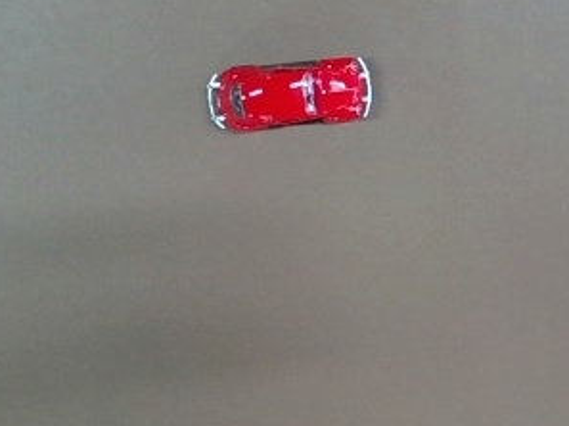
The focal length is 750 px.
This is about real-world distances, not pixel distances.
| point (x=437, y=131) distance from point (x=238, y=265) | 18.6 cm |
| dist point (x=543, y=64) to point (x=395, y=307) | 21.7 cm |
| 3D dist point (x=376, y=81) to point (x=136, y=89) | 17.7 cm |
